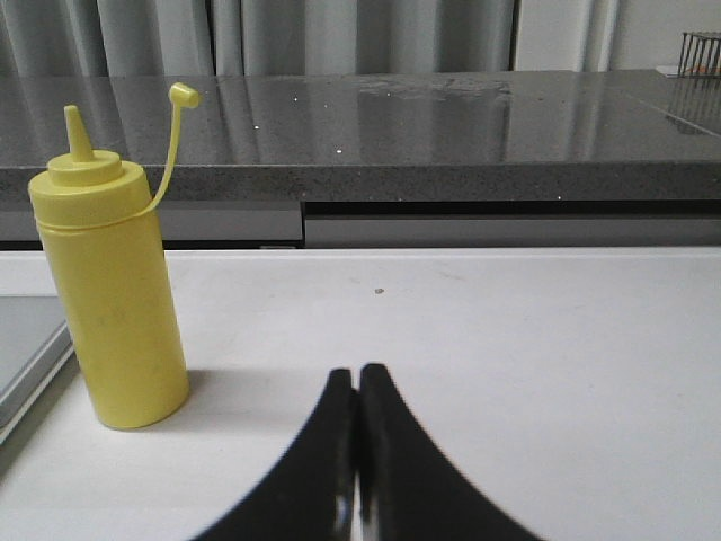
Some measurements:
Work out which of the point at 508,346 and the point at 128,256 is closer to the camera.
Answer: The point at 128,256.
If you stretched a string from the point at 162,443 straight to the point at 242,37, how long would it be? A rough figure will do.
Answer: 93 cm.
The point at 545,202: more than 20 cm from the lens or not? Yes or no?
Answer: Yes.
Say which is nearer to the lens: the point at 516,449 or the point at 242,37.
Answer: The point at 516,449.
